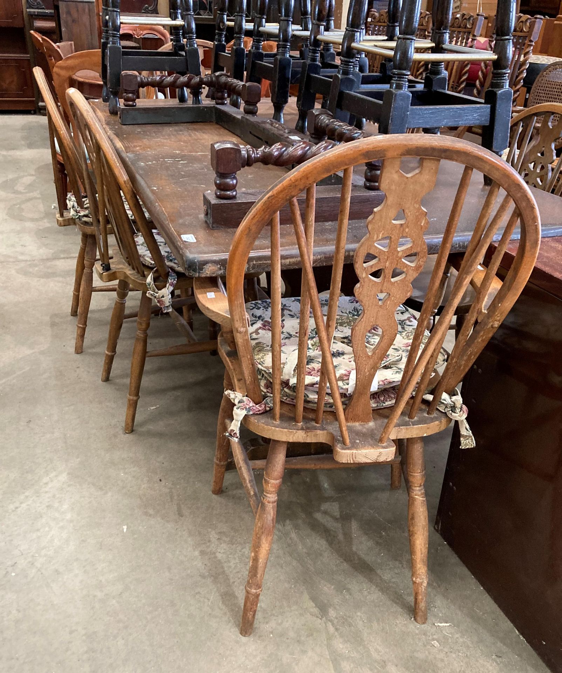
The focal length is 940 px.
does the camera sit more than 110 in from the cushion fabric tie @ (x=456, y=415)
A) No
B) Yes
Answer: A)
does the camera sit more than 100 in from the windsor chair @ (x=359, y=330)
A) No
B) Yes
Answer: A)
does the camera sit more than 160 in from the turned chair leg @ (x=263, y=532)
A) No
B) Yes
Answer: A)
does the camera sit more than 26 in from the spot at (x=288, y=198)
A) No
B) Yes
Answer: B)
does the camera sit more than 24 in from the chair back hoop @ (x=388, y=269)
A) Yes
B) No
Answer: A)
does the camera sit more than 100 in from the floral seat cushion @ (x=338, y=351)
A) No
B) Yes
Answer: A)
